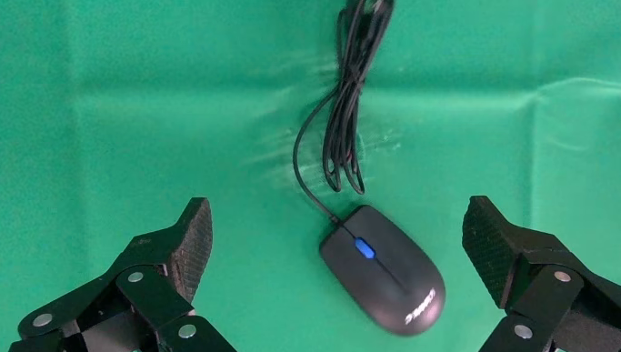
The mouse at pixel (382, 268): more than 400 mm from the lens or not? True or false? false
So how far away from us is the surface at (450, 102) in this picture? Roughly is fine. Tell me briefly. The camera is separated from the surface at (450, 102) by 321 mm.
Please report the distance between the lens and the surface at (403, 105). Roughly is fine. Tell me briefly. The camera is separated from the surface at (403, 105) by 312 mm.
